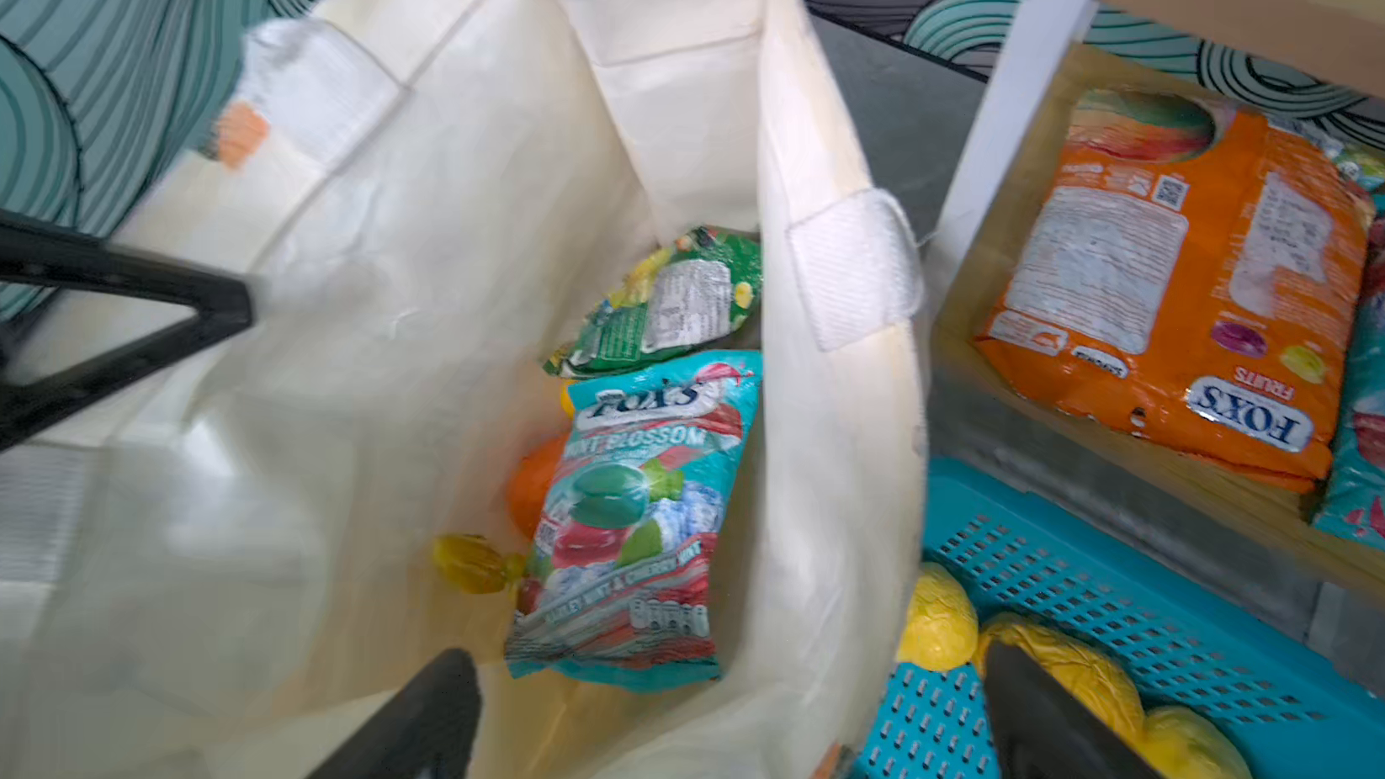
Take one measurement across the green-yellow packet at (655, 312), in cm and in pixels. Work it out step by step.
Actual span ~ 5.5 cm
Edge pixels: (631, 272), (681, 354)
Apparent span = sqrt((681 - 631)**2 + (354 - 272)**2) = 96 px
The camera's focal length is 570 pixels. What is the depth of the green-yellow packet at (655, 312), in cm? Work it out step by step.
Depth = focal length * actual span / apparent span = 570 * 5.5 / 96 = 32.7 cm
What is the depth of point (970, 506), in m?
0.297
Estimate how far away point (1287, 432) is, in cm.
21.6
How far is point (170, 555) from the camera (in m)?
0.197
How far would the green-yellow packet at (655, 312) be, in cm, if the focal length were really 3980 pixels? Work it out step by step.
Depth = focal length * actual span / apparent span = 3980 * 5.5 / 96 = 228.0 cm
